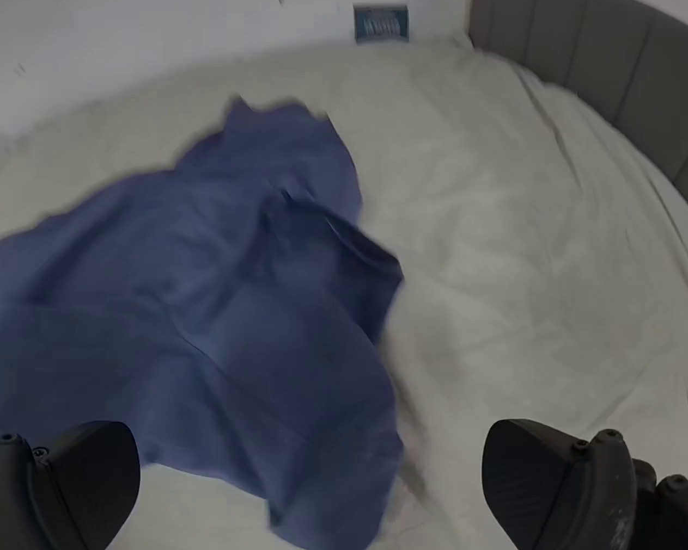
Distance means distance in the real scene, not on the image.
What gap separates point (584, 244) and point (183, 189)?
454 mm

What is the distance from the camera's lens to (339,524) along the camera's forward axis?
14.2cm

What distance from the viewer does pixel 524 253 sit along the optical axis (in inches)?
10.56

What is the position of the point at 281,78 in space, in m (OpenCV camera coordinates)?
(-0.119, -0.401, 0.537)

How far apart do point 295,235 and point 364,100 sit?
31.4 cm

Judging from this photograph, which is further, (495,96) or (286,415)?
(495,96)

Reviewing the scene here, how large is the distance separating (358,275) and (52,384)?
0.300 meters

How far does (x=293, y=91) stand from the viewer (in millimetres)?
483

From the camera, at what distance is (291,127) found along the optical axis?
370mm

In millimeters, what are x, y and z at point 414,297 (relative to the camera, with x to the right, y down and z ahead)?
(57, 18, 244)

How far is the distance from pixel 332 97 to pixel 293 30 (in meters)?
0.565

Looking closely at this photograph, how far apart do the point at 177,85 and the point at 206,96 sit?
19.1cm

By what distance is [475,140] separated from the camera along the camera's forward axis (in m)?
0.372

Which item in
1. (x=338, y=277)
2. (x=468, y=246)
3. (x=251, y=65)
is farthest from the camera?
(x=251, y=65)

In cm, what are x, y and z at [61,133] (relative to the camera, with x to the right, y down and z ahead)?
(-73.4, -38.0, 52.4)

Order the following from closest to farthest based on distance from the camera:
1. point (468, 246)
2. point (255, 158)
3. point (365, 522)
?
point (365, 522), point (468, 246), point (255, 158)

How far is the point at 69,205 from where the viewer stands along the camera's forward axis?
327mm

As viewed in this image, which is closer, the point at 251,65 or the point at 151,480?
the point at 151,480

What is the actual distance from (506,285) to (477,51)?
759 millimetres

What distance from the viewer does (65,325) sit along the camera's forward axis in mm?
218

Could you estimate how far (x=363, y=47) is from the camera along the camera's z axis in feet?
2.167

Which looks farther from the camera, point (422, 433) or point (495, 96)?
point (495, 96)

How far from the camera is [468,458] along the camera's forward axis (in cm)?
17.7
